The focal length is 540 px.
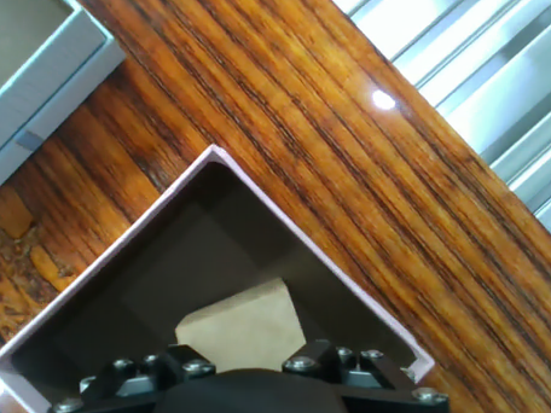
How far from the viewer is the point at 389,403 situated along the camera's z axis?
0.123m

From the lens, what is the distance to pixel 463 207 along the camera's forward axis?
335 mm

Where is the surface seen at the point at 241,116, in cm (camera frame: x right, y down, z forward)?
(-2.1, -5.6, 33.5)

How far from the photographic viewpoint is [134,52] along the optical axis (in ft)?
1.102

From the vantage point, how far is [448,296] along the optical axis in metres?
0.332

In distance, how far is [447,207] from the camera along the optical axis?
335 millimetres

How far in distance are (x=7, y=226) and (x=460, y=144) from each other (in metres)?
0.280

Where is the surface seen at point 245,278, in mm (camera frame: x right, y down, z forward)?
(-18, 43, 324)

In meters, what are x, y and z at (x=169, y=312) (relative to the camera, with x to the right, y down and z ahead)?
(-0.063, 0.063, 0.322)

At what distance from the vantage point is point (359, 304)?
0.325 m

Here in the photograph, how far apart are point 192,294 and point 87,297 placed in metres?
0.062

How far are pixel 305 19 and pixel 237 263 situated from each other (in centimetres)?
15.7

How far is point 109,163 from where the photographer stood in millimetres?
332

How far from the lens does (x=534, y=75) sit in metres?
0.342

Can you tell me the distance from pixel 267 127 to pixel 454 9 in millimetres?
138

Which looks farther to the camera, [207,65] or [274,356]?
[207,65]

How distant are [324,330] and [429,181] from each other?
0.110 meters

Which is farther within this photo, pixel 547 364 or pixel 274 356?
pixel 547 364

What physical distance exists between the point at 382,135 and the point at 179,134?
4.91 inches

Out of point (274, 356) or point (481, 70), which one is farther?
point (481, 70)

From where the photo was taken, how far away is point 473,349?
0.330m
